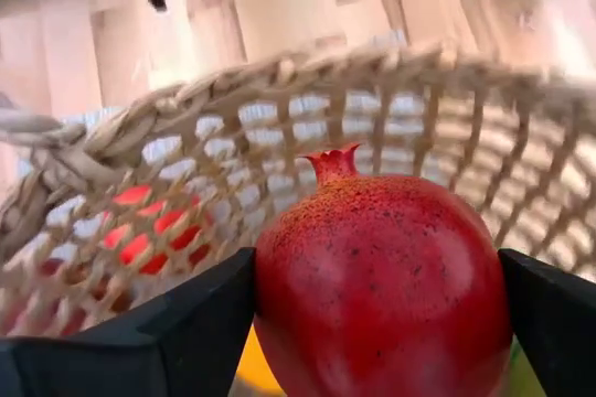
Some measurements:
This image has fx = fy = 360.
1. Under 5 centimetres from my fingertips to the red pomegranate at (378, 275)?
yes
